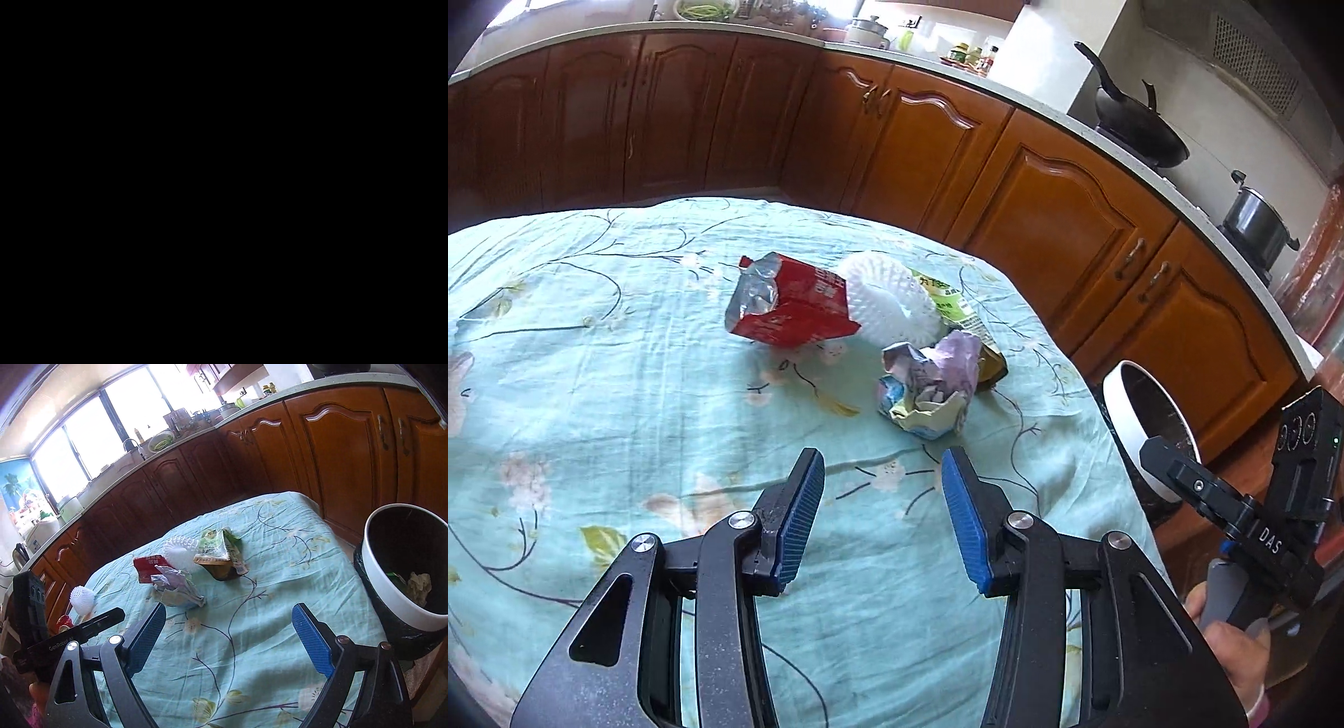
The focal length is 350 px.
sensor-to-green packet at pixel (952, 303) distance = 28 cm
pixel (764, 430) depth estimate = 18 cm
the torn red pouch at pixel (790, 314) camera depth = 19 cm
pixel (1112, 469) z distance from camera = 26 cm
